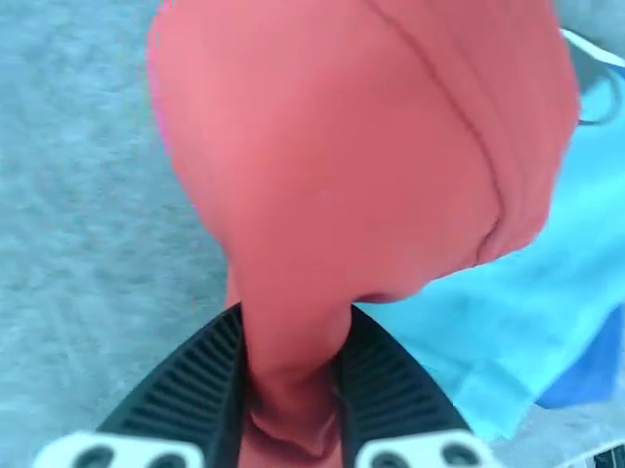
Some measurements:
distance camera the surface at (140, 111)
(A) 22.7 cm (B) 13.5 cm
(A) 22.7 cm
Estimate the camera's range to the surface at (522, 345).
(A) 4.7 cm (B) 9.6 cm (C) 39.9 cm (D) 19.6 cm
(D) 19.6 cm
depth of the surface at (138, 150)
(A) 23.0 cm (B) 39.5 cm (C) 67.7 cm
(A) 23.0 cm
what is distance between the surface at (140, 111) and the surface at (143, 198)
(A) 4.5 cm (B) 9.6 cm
(A) 4.5 cm
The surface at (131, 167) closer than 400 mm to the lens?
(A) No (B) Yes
(B) Yes
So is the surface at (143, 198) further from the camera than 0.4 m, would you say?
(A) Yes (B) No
(B) No
